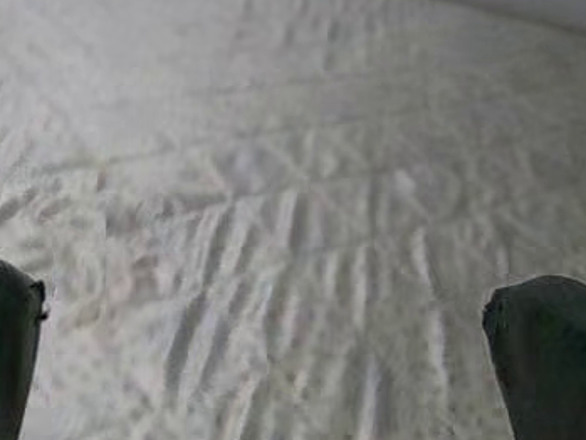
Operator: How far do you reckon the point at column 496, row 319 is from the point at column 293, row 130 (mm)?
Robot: 687 mm
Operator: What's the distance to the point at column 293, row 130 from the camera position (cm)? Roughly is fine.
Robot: Approximately 78 cm.
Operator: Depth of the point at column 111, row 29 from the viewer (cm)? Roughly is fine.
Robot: The depth is 87 cm.
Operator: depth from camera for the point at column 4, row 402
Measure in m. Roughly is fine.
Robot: Roughly 0.08 m.
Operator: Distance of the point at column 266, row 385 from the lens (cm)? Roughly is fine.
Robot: Roughly 49 cm.
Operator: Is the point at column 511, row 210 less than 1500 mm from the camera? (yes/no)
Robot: yes
